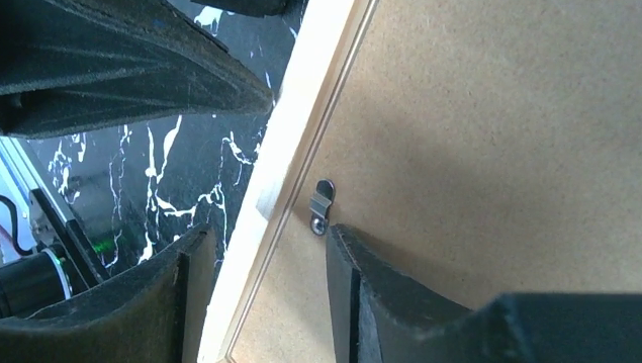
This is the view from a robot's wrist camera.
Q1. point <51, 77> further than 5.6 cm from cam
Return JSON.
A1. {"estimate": true}

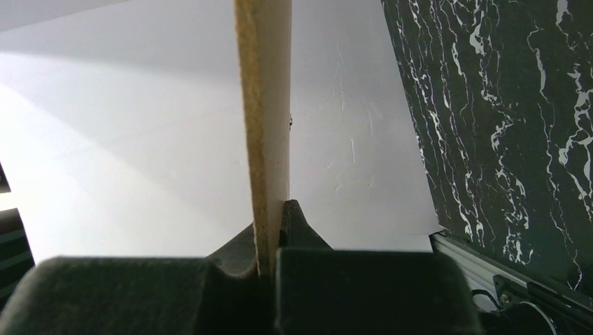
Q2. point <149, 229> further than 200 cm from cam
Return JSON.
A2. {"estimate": false}

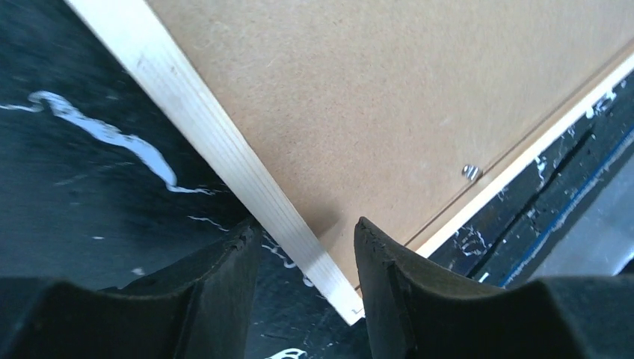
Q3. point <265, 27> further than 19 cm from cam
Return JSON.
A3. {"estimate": false}

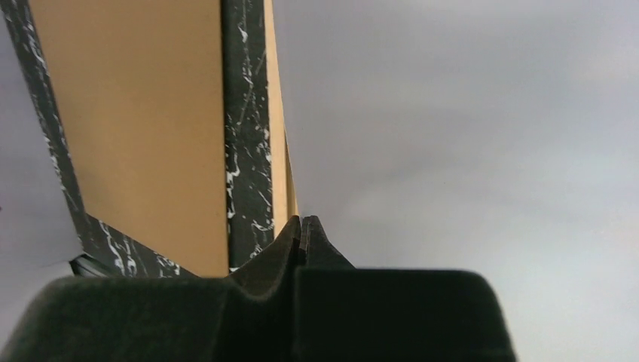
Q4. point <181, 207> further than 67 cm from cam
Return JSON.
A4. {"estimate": false}

